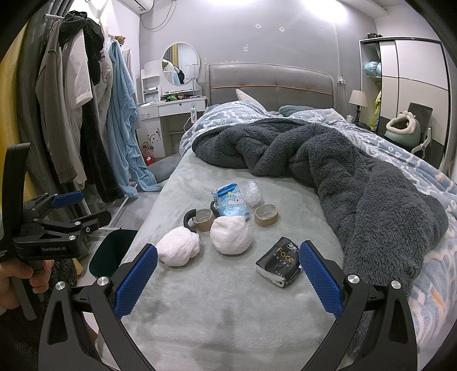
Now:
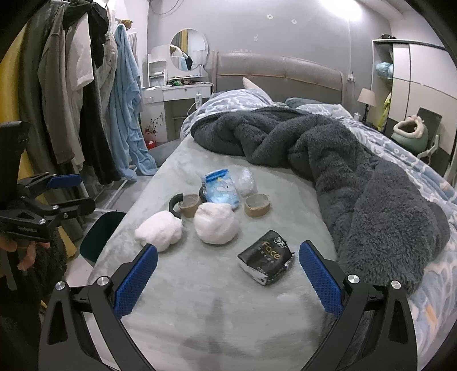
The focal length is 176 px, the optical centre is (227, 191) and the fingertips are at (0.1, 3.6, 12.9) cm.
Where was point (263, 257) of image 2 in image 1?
[279, 262]
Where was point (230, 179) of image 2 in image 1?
[239, 192]
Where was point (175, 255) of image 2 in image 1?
[196, 268]
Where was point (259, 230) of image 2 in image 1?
[271, 238]
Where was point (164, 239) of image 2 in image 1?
[185, 253]
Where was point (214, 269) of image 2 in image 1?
[234, 277]
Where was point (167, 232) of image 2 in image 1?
[187, 247]
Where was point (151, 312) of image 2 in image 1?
[180, 323]
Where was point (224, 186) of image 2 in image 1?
[235, 200]
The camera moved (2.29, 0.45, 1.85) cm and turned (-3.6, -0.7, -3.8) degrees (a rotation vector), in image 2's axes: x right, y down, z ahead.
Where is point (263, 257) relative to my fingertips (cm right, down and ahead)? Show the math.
Same point in image 1: (279, 262)
Lens distortion: too large to triangulate
Estimated depth ≈ 21.6 cm
Right of the camera ≈ 4.7 cm
Down from the camera ≈ 8.7 cm
From the fingertips = (right, down, depth) - fingertips = (4.7, 8.7, 21.6) - (0.1, 3.6, 12.9) = (4.6, 5.1, 8.7) cm
Between the fingers? no
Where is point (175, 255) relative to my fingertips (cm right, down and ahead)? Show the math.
Same point in image 1: (196, 268)
Lens distortion: too large to triangulate
Estimated depth ≈ 23.4 cm
Right of the camera ≈ -7.5 cm
Down from the camera ≈ 9.1 cm
From the fingertips = (right, down, depth) - fingertips = (-7.5, 9.1, 23.4) - (0.1, 3.6, 12.9) = (-7.6, 5.5, 10.5) cm
Between the fingers? no
